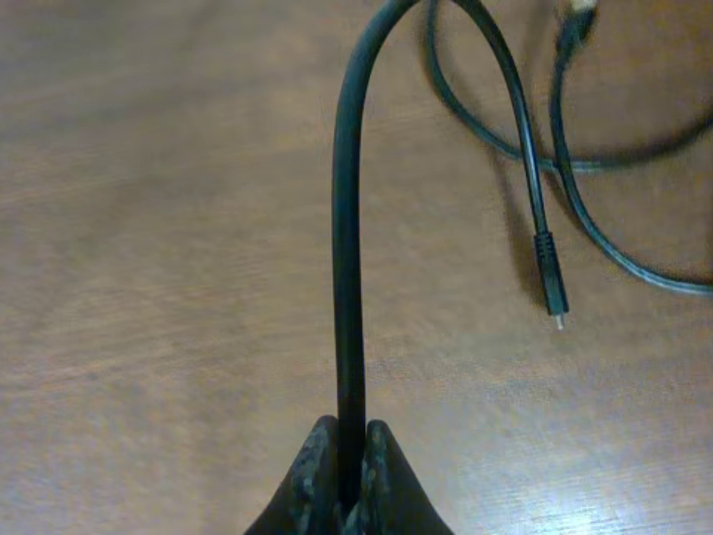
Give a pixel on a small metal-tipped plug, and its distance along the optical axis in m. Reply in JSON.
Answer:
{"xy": [551, 286], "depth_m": 0.233}

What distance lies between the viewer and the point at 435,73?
25.1 centimetres

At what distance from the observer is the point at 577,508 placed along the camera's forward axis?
0.756ft

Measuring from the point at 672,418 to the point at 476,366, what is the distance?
9.8 cm

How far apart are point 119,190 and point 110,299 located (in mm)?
58

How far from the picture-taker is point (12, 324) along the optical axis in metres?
0.251

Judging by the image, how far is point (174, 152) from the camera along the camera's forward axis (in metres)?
0.258

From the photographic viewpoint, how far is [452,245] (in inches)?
9.72

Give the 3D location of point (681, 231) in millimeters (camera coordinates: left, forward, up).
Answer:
(-166, 244, 19)

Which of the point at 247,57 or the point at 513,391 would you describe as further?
the point at 247,57

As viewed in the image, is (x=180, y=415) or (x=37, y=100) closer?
(x=180, y=415)

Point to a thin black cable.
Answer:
[349, 268]

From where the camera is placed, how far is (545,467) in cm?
23.3

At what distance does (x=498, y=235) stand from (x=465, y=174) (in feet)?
0.118

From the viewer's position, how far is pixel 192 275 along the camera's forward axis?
250 millimetres

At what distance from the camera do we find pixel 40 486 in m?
0.241

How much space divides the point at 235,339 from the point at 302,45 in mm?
162

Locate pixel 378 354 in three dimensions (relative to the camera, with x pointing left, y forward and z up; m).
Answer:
(-0.011, 0.242, -0.043)
